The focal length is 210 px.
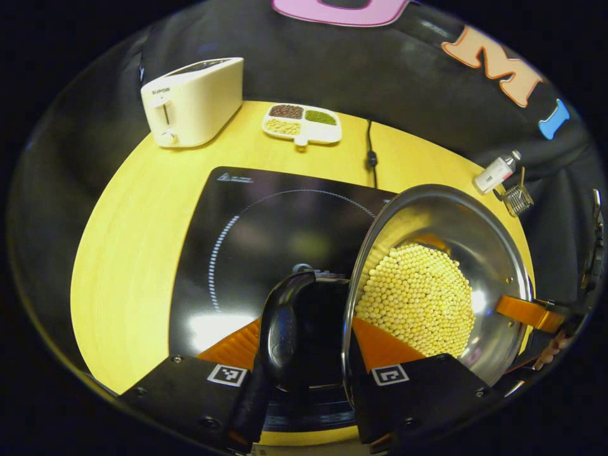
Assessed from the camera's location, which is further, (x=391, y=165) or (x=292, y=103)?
(x=292, y=103)

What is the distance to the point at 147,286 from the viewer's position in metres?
0.17

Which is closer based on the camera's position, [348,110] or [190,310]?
[190,310]

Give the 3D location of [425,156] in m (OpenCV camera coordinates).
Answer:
(0.307, -0.208, 0.421)

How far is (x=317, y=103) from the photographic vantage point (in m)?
0.43

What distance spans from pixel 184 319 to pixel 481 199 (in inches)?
26.64

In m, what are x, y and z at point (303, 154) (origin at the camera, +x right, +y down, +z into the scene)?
(-0.001, -0.144, 0.327)

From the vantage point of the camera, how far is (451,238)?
185mm

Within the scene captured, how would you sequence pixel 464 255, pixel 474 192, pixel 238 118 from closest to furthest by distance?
pixel 464 255 < pixel 238 118 < pixel 474 192

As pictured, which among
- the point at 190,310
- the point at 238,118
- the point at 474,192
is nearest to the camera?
the point at 190,310

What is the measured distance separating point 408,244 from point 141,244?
1.033 ft

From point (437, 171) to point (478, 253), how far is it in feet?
1.05

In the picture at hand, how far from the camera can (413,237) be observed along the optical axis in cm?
18.9

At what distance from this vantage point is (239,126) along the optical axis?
1.117 ft

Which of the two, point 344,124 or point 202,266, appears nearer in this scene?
point 202,266

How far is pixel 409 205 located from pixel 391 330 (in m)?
0.12

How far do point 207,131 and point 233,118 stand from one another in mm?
117

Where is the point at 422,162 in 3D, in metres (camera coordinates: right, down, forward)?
(0.280, -0.179, 0.401)

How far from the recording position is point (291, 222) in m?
0.20

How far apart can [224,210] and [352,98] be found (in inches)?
17.68

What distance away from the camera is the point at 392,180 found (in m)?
0.34

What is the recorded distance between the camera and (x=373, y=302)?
0.16 meters

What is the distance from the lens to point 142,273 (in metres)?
0.18
